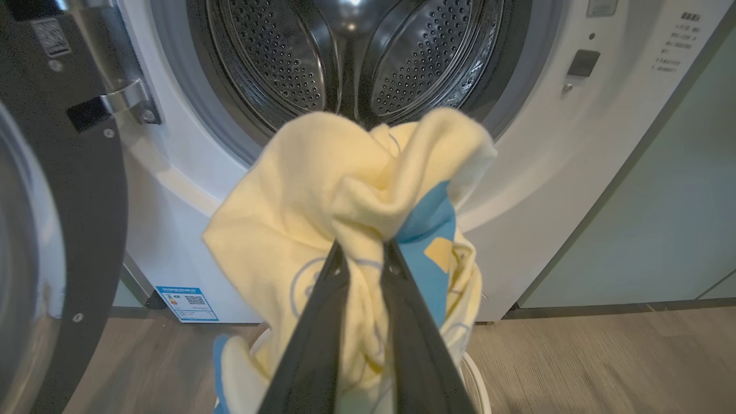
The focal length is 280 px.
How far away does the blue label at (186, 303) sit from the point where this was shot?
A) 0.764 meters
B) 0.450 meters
B
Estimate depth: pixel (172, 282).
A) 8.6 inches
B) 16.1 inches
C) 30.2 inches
B
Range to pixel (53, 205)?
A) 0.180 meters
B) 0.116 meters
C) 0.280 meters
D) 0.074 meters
A
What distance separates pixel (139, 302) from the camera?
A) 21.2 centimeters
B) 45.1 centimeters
B
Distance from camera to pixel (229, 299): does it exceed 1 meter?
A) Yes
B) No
B
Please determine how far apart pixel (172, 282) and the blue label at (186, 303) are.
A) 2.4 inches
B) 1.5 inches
A
